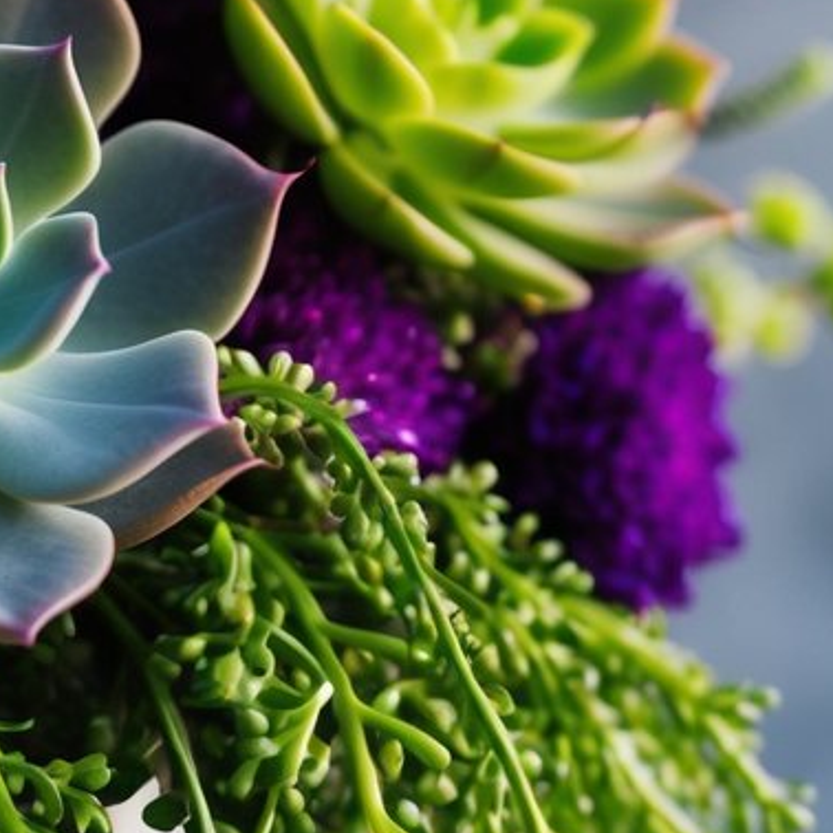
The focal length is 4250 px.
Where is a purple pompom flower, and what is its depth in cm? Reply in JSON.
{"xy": [622, 439], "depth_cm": 66.2}
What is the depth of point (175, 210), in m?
0.592
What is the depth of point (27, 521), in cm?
56.3
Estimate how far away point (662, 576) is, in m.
0.663
